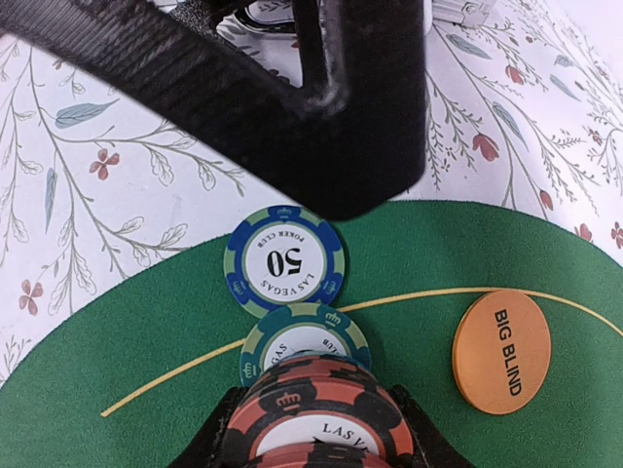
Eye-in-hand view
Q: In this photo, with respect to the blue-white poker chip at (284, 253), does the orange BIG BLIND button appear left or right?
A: right
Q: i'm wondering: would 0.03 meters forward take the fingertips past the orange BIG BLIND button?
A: yes
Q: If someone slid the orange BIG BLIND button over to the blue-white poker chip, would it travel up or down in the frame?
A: up
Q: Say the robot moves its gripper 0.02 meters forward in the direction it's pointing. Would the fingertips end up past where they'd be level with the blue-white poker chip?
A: no
